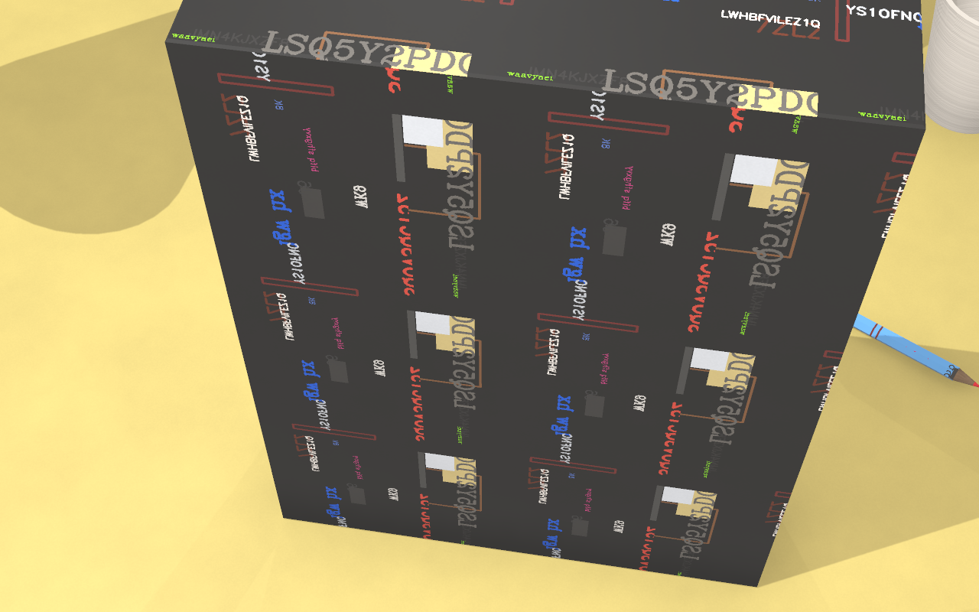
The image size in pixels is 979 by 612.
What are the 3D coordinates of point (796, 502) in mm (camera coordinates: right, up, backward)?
(140, -90, -633)

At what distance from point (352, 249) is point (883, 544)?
0.30 metres

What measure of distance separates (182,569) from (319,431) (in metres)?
0.11

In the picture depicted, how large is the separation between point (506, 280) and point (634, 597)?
20.8cm

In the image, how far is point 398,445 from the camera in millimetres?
558

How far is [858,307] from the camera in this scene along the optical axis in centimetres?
44.1

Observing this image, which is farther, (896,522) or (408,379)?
(896,522)

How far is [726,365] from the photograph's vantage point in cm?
47.8

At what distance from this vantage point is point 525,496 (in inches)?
22.63

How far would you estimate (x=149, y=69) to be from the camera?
31.45 inches

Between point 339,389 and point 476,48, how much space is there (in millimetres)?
181

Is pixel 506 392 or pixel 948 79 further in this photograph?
pixel 948 79

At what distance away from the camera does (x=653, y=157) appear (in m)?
0.40

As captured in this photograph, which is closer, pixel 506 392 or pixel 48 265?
pixel 506 392

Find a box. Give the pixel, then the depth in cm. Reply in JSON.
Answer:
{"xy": [549, 255], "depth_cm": 44.4}

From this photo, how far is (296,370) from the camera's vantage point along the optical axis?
0.53 metres

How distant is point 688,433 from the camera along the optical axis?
0.52m

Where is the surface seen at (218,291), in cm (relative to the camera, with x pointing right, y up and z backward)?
(-13.8, 0.7, -70.4)
